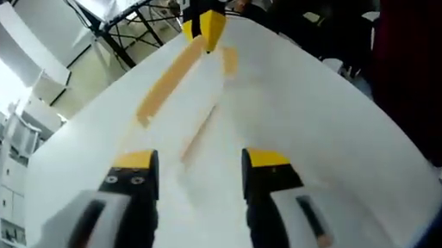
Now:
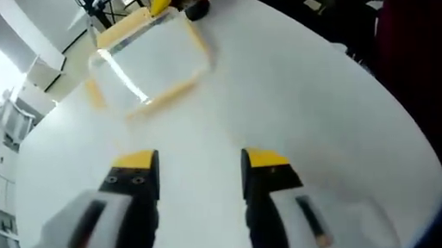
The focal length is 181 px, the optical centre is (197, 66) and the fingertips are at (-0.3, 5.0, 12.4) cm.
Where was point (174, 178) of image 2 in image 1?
[178, 184]
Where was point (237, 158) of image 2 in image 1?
[238, 159]
